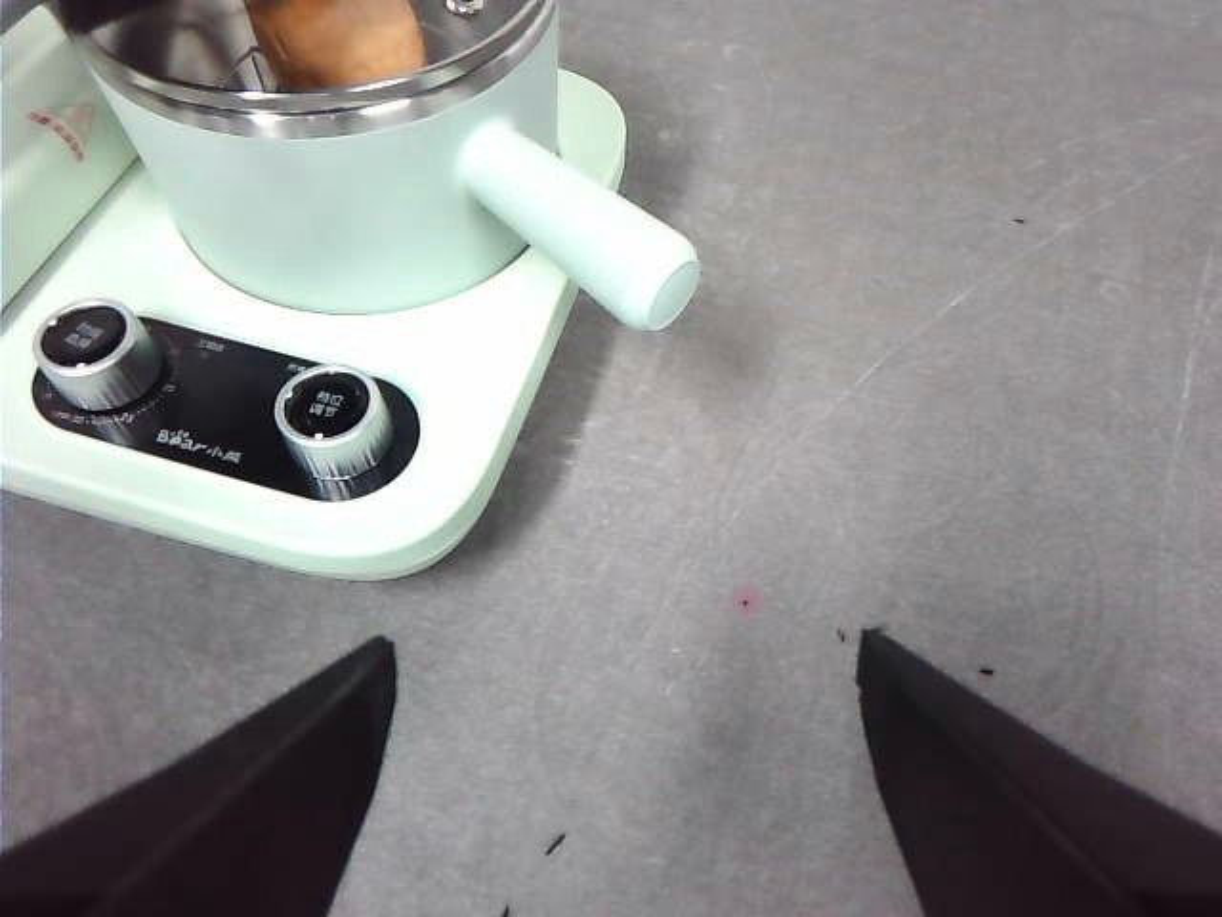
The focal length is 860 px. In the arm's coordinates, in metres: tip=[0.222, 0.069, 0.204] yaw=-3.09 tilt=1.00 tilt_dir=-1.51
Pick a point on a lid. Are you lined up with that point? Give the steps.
Lid: at (382, 86)
Going straight down, the gripper lands at: (636, 894)
Error right in the image: about -0.071 m
Error up in the image: about 0.182 m
Image right, in the arm's axes = (cos(yaw), sin(yaw)) = (cos(-3.09), sin(-3.09)) = (-0.999, -0.052)
Image up, in the arm's axes = (-sin(yaw), cos(yaw)) = (0.052, -0.999)
Move = error right * image right + error up * image up = -0.071 * (-0.999, -0.052) + 0.182 * (0.052, -0.999) = (0.080, -0.178) m
Goal = tip + move = (0.222, 0.069) + (0.080, -0.178) = (0.302, -0.109) m
Distance to move = sqrt(0.080^2 + (-0.178)^2) = 0.195 m
Lined up (within 0.02 m)? 0.195 >= 0.02, so no
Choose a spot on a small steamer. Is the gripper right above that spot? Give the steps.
Small steamer: at (342, 213)
Going straight down, the gripper lands at: (636, 894)
Error right in the image: about -0.093 m
Error up in the image: about 0.177 m
Image right, in the arm's axes = (cos(yaw), sin(yaw)) = (cos(-3.09), sin(-3.09)) = (-0.999, -0.052)
Image up, in the arm's axes = (-sin(yaw), cos(yaw)) = (0.052, -0.999)
Move = error right * image right + error up * image up = -0.093 * (-0.999, -0.052) + 0.177 * (0.052, -0.999) = (0.102, -0.172) m
Goal = tip + move = (0.222, 0.069) + (0.102, -0.172) = (0.324, -0.103) m
Distance to move = sqrt(0.102^2 + (-0.172)^2) = 0.200 m
Lined up (within 0.02 m)? 0.200 >= 0.02, so no
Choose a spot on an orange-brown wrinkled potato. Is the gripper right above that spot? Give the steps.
Orange-brown wrinkled potato: at (338, 35)
Going straight down, the gripper lands at: (636, 894)
Error right in the image: about -0.098 m
Error up in the image: about 0.235 m
Image right, in the arm's axes = (cos(yaw), sin(yaw)) = (cos(-3.09), sin(-3.09)) = (-0.999, -0.052)
Image up, in the arm's axes = (-sin(yaw), cos(yaw)) = (0.052, -0.999)
Move = error right * image right + error up * image up = -0.098 * (-0.999, -0.052) + 0.235 * (0.052, -0.999) = (0.110, -0.230) m
Goal = tip + move = (0.222, 0.069) + (0.110, -0.230) = (0.332, -0.161) m
Distance to move = sqrt(0.110^2 + (-0.230)^2) = 0.255 m
Lined up (within 0.02 m)? 0.255 >= 0.02, so no
